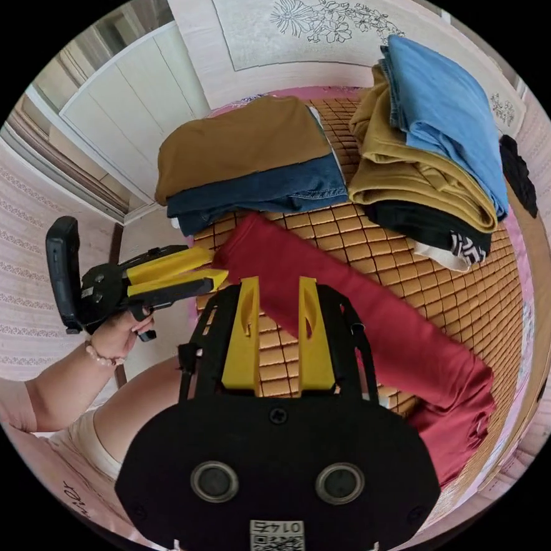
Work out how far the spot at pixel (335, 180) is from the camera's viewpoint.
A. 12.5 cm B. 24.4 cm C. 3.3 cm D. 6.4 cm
B
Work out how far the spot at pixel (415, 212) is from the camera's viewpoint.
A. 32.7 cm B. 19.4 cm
B
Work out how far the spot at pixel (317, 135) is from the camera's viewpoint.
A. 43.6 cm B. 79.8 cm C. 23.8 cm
C
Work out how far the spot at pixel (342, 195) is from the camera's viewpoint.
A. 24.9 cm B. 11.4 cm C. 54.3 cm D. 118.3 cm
A
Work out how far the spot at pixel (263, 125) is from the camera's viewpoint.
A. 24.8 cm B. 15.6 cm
A
